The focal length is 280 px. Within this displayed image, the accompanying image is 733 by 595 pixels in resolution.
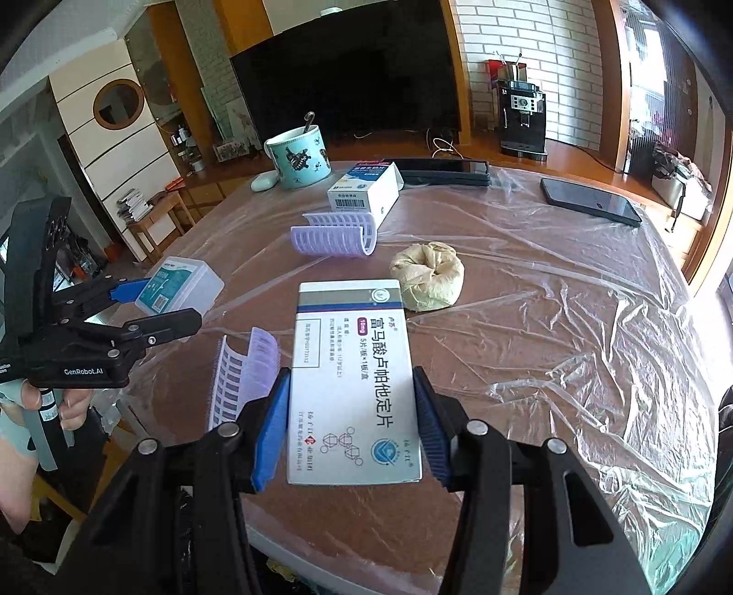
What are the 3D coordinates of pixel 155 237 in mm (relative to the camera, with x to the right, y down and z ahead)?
(-1873, -668, 2153)

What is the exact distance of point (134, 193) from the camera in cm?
169.9

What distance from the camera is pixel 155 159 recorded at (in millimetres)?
1937

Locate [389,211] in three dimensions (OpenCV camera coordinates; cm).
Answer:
(4.0, -10.5, 29.2)

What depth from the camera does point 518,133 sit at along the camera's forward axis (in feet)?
2.987

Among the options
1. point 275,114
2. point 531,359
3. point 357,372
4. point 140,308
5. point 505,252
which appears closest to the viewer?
point 357,372

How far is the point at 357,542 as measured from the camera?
10.8 centimetres

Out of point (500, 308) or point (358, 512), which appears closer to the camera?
point (358, 512)

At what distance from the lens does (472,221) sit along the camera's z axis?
25.1 centimetres

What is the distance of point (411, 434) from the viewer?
97 millimetres

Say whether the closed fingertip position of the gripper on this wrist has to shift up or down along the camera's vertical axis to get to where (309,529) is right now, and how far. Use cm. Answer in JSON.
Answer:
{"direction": "down", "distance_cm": 8.3}

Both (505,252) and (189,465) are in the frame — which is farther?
(505,252)

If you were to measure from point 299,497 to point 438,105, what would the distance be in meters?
1.463

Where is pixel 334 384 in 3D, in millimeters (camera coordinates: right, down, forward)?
(-7, 30, 109)

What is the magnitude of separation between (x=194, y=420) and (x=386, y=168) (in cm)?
29.4

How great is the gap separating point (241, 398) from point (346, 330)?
0.245 feet

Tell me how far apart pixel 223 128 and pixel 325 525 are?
2.695 meters

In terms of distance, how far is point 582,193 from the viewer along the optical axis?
0.245 m

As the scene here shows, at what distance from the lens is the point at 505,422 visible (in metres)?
0.131

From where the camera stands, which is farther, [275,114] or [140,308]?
[275,114]

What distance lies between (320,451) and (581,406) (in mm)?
151

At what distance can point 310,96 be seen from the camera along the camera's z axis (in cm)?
121.4

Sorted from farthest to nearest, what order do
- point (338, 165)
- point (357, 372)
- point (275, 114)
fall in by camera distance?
point (275, 114)
point (338, 165)
point (357, 372)

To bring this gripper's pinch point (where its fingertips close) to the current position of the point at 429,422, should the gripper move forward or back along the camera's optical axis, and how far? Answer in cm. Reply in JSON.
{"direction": "back", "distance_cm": 4.3}

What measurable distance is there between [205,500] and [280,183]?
47.3 cm

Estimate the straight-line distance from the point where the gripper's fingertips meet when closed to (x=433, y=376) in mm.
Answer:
57

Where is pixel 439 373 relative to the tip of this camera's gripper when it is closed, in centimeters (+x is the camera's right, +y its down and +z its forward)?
(5.1, 0.3, 3.3)
